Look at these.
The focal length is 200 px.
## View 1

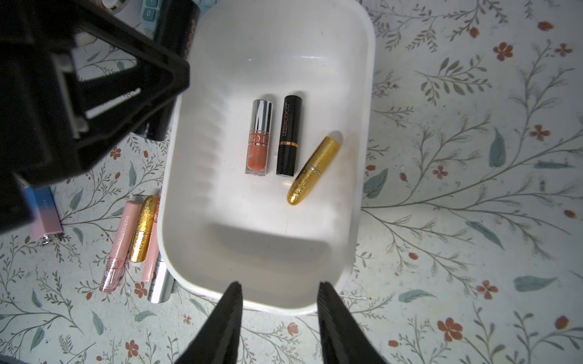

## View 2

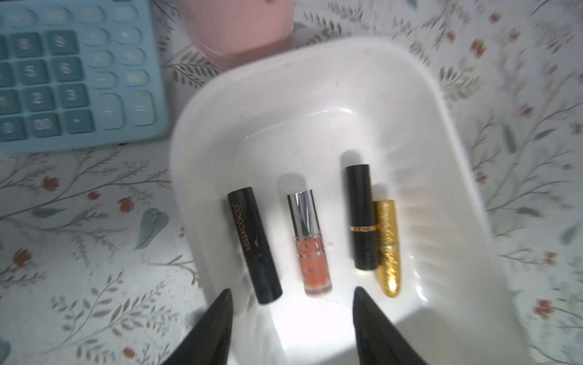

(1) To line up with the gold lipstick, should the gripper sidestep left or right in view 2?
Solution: Right
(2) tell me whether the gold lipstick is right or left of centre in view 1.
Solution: Left
